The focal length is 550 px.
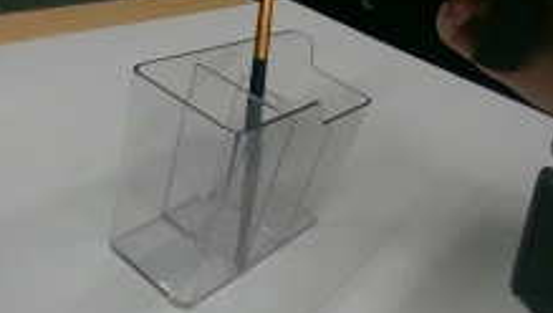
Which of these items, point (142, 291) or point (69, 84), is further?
point (69, 84)

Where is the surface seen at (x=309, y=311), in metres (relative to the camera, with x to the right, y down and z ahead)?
(0.017, 0.080, 0.282)

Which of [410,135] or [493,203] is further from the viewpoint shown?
[410,135]

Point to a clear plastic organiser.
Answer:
(238,175)

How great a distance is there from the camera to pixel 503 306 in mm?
334

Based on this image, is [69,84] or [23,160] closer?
[23,160]

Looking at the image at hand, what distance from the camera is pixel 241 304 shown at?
0.893ft

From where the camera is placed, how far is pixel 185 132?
22.1 cm

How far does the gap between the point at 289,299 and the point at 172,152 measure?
0.108 meters

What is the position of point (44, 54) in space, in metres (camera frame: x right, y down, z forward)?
(-0.192, -0.085, 0.442)

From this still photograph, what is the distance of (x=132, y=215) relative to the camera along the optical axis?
25.9 centimetres

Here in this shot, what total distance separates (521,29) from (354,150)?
6.96 inches

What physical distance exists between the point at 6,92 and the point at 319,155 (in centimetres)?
23.9

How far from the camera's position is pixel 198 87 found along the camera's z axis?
0.869 feet

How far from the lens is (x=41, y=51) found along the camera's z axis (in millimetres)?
447

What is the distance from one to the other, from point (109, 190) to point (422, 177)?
0.247 m

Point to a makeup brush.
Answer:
[256,94]

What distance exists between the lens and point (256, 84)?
11.51 inches

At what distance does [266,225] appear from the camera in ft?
0.916
